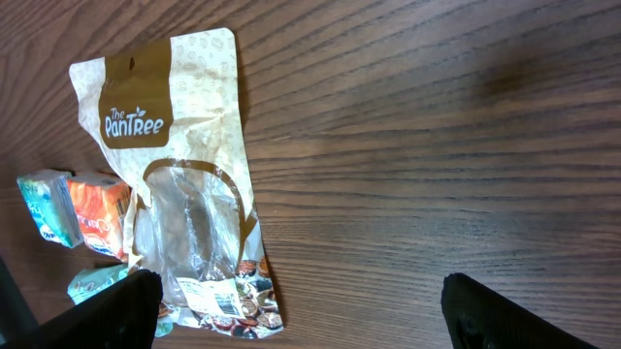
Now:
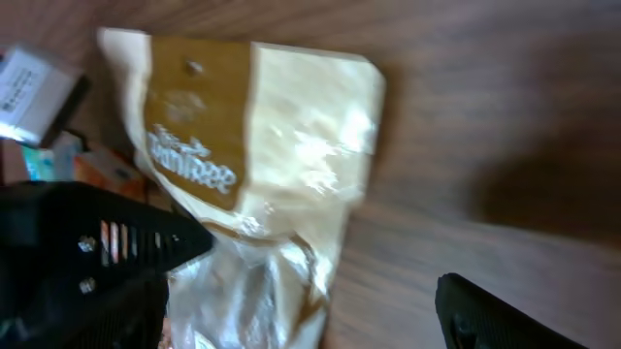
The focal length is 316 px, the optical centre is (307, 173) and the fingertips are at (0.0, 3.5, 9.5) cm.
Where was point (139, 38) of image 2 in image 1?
[96, 61]
